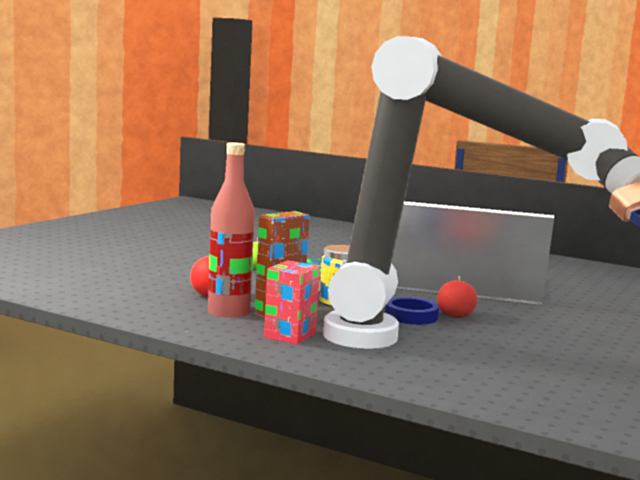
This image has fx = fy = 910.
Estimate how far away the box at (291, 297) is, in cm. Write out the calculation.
Actual size ~ 13.1 cm
Edges: (289, 342), (294, 262)
Apparent size = sqrt((294 - 289)**2 + (342 - 262)**2) = 80 px
Distance = focal length * actual size / apparent size = 910 * 13.1 / 80 = 149.0 cm
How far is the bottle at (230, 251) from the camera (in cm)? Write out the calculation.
Actual size ~ 30.2 cm
Edges: (228, 316), (235, 143)
Apparent size = sqrt((235 - 228)**2 + (316 - 143)**2) = 173 px
Distance = focal length * actual size / apparent size = 910 * 30.2 / 173 = 158.9 cm
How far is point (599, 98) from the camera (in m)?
5.87
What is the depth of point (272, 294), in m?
1.47
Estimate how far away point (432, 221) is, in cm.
174.2
